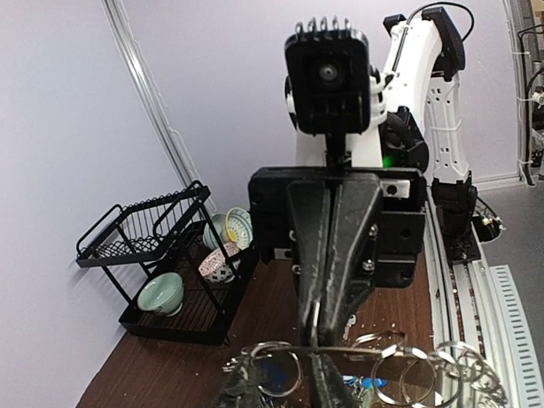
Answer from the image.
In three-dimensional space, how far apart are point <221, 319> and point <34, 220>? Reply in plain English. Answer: The actual distance between point <221, 319> and point <34, 220> is close to 46.2 centimeters.
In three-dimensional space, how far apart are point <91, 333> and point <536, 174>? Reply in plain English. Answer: The actual distance between point <91, 333> and point <536, 174> is close to 119.0 centimeters.
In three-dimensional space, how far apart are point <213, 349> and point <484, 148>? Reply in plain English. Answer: The actual distance between point <213, 349> and point <484, 148> is close to 80.0 centimeters.
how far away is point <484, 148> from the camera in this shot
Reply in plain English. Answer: The estimated depth of point <484, 148> from the camera is 62.9 centimeters.
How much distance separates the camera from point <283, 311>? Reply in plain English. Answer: Relative to the camera, point <283, 311> sits at a depth of 56.3 centimeters.
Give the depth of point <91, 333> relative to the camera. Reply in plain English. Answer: Point <91, 333> has a depth from the camera of 57.7 centimeters.
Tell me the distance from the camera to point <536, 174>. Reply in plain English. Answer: Looking through the camera, point <536, 174> is about 56.6 centimeters away.
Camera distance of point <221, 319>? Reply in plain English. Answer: The distance from the camera to point <221, 319> comes out to 52.7 centimeters.
